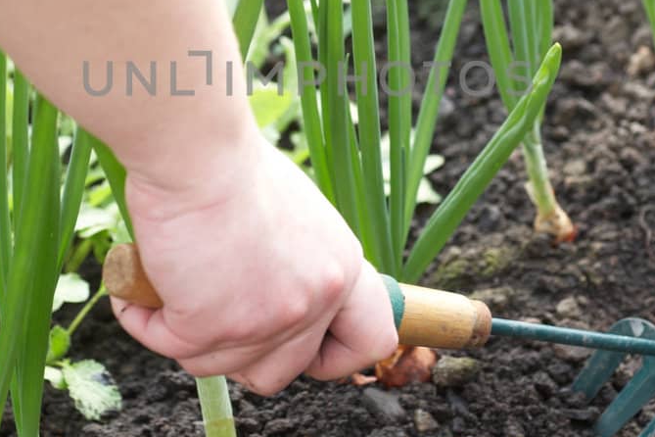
How long is the wooden rake handle at (408, 304), as best you can tell? A rough figure will do.
~12 cm.

Looking at this photo, what's the depth of the wooden rake handle at (408, 304)? A rough figure will do.
~67 cm.

